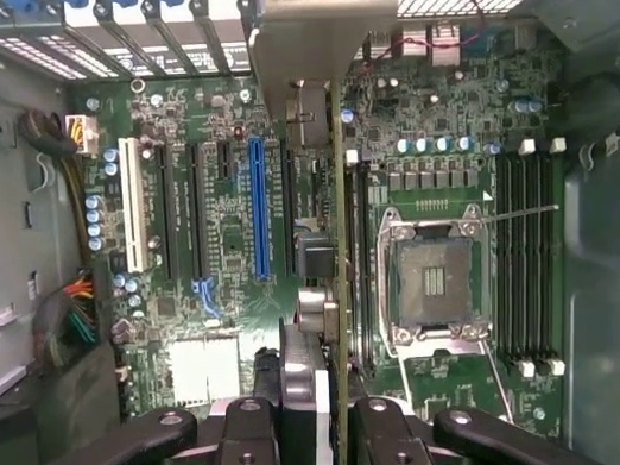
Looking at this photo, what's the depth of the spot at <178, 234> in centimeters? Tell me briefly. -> Maybe 30.7 centimetres.
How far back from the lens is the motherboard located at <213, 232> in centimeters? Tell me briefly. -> About 31.0 centimetres.
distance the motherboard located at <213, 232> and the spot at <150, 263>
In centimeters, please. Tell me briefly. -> Around 4.7 centimetres.
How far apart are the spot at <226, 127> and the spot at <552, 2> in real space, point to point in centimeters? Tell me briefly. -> About 19.7 centimetres apart.
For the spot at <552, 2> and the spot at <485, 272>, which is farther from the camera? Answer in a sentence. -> That would be the spot at <485, 272>.
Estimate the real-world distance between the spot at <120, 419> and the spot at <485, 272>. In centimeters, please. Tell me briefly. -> About 27.1 centimetres apart.
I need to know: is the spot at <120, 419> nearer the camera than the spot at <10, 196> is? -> no
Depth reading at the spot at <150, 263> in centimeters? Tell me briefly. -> Somewhere near 30.6 centimetres.
